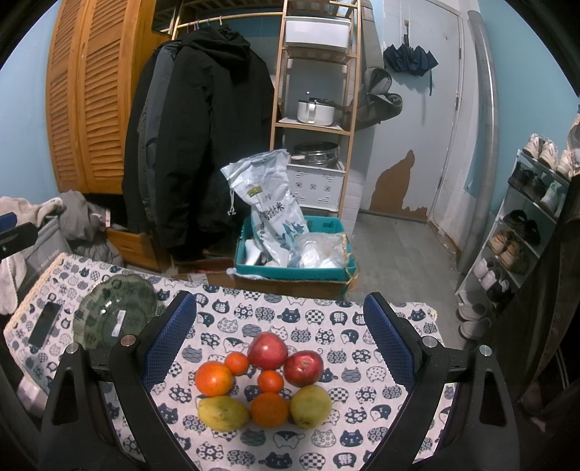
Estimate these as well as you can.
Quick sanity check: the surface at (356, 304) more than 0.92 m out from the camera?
no
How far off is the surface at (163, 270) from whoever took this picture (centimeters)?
~100.8 cm
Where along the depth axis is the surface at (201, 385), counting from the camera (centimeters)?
~27.8 cm
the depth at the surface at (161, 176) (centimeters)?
~58.3 cm
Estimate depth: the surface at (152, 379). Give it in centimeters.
~6.1 cm
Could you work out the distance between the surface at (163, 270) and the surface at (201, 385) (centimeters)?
~86.6 cm
